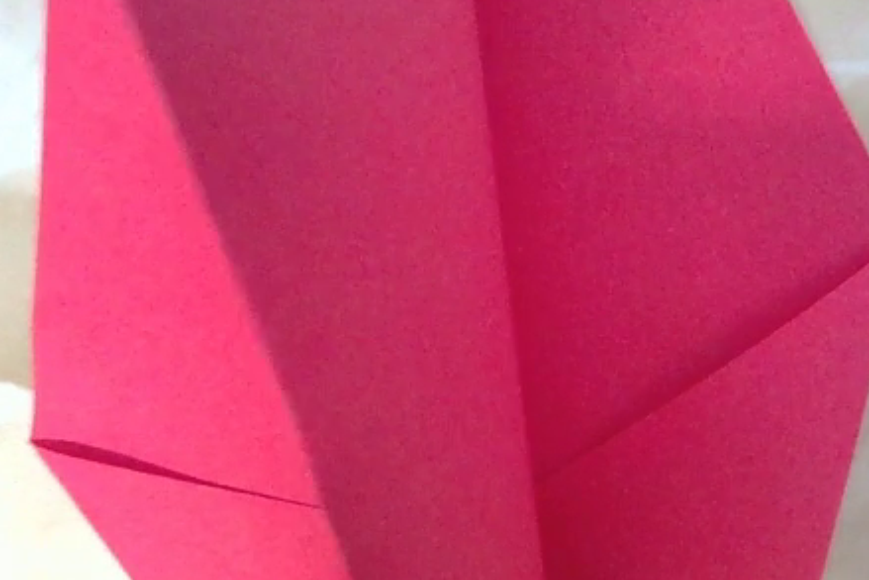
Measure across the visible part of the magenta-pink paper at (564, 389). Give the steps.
Physical size ~ 9.8 cm
Endpoints: (34, 389), (868, 389)
Size in pixels = 868 - 34 = 834 px
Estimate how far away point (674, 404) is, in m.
0.09
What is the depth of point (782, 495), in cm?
8.8
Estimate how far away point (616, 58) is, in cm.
8.3
